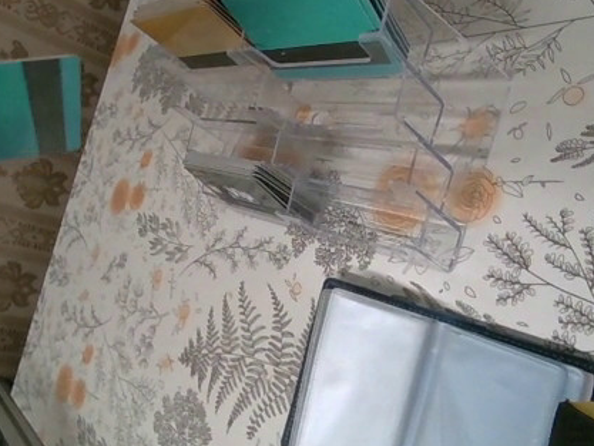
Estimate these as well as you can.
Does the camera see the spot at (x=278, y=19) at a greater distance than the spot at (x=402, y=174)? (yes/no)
no
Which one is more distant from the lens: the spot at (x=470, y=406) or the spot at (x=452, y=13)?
the spot at (x=452, y=13)
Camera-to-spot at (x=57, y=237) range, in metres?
0.679m
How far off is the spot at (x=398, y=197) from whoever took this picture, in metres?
0.316m
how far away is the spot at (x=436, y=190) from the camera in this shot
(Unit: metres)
0.299m
